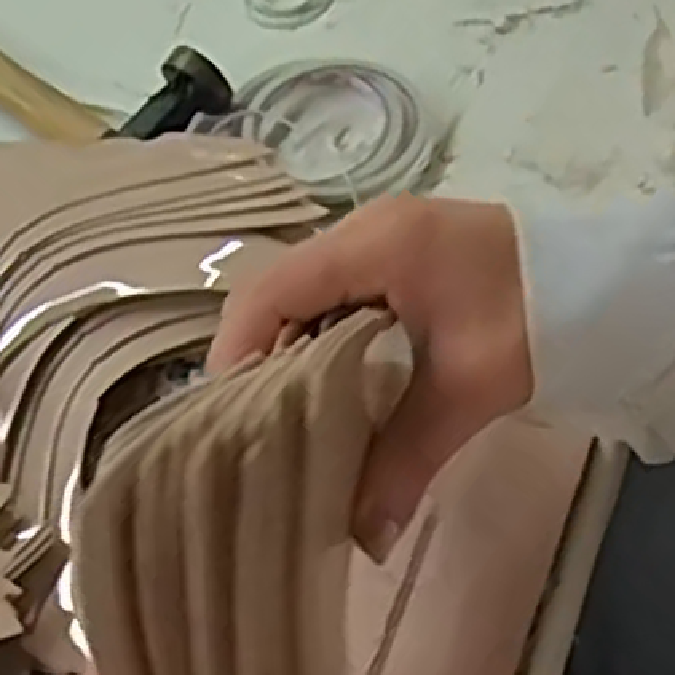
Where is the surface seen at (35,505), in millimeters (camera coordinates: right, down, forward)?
(-114, 64, 439)

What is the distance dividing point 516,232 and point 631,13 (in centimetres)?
32.2

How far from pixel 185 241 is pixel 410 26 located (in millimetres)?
203

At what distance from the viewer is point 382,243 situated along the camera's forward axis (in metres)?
0.321

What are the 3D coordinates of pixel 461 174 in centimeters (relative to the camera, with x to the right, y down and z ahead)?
(6.1, -8.0, 55.8)

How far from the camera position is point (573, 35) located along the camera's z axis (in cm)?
59.7

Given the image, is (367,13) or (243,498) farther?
(367,13)

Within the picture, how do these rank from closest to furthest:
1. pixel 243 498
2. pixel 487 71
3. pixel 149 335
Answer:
pixel 243 498 < pixel 149 335 < pixel 487 71

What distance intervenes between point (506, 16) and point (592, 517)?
0.970 ft

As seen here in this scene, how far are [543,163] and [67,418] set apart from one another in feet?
0.837

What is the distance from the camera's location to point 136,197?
51.3 centimetres

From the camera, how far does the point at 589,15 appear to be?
60.5 centimetres

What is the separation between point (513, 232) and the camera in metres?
0.330

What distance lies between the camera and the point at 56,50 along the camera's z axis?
25.26 inches

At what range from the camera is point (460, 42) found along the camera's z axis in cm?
61.0

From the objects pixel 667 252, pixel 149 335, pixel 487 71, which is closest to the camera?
pixel 667 252

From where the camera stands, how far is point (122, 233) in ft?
1.650

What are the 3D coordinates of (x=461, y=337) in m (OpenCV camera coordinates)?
(0.036, 0.000, 0.324)

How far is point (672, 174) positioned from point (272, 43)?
228 mm

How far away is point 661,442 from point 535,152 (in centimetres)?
22.3

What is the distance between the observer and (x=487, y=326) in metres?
0.324

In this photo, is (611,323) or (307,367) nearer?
(307,367)

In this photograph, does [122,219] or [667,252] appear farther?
[122,219]
